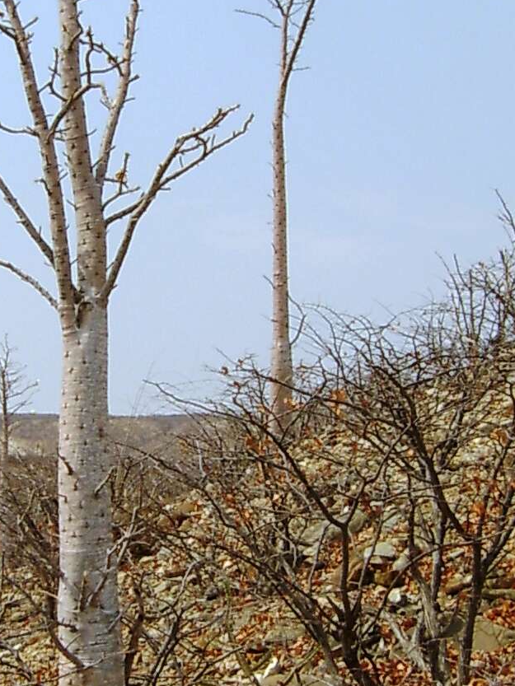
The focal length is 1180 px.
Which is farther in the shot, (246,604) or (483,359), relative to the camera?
(246,604)

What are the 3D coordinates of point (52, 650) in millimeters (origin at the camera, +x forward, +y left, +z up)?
(8235, 1453, -2177)

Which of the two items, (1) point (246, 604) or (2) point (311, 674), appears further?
(1) point (246, 604)

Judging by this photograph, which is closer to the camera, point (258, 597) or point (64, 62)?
point (64, 62)

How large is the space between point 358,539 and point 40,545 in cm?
252

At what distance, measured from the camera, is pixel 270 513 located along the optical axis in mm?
6224

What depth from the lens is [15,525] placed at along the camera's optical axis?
6.17 metres

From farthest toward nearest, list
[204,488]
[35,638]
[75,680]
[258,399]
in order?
[35,638] → [258,399] → [204,488] → [75,680]

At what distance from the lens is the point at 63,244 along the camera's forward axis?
187 inches

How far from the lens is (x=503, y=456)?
527cm

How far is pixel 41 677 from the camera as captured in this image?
24.0 feet

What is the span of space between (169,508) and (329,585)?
2.78 m

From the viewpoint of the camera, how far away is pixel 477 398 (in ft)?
19.5

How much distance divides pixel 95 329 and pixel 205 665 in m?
2.12

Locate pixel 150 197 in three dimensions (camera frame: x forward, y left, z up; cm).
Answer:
(492, 45, 61)

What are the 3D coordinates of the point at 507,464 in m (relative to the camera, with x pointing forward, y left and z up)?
(6.22, -1.28, -0.63)

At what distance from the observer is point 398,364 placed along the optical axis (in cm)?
664

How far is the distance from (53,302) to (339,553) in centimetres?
333

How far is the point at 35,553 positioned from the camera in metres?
6.95

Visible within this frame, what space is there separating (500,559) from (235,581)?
1793 mm

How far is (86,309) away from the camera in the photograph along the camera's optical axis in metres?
4.69

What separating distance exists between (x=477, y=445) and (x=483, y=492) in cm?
112

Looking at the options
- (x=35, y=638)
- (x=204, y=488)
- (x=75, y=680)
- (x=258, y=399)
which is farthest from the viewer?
(x=35, y=638)
